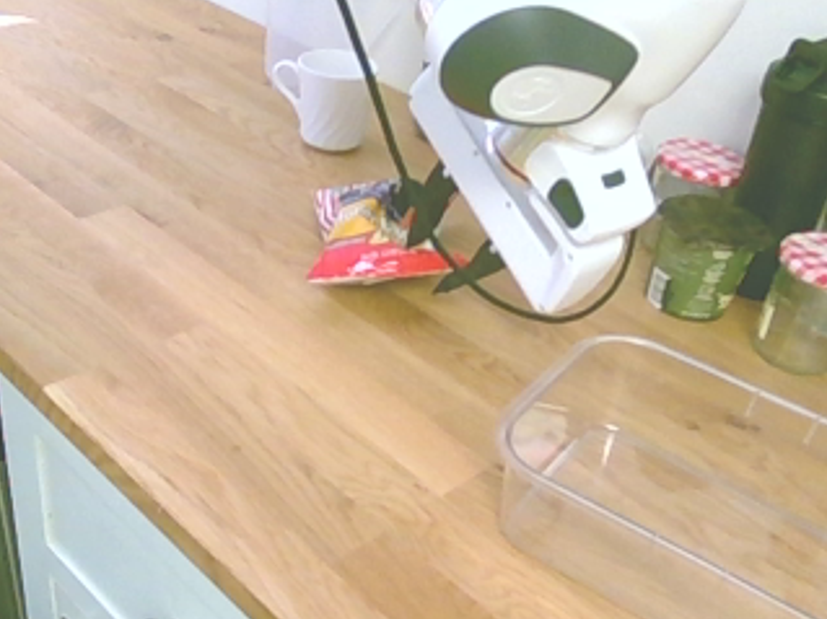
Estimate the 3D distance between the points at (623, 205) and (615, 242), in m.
0.03
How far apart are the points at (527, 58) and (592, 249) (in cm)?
17.6
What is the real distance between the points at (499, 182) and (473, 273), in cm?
8.4
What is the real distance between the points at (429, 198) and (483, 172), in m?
0.08
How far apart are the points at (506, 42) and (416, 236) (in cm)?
30.3
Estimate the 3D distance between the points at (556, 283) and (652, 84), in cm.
14.8
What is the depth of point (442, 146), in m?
0.73
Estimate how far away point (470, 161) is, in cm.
71.5
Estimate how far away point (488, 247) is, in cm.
73.7
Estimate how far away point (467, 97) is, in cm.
54.3
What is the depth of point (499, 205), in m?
0.70
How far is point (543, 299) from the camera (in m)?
0.69
